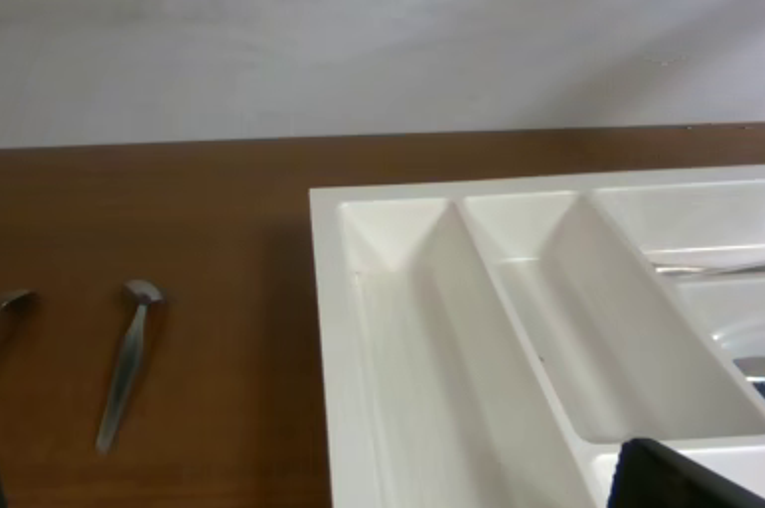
Measured sideways from the fingers, the position of the metal spoon at column 144, row 290 is 10.9 centimetres left.
Along the tool axis, the metal spoon at column 144, row 290 sits beyond the tool tip by 29.1 centimetres.
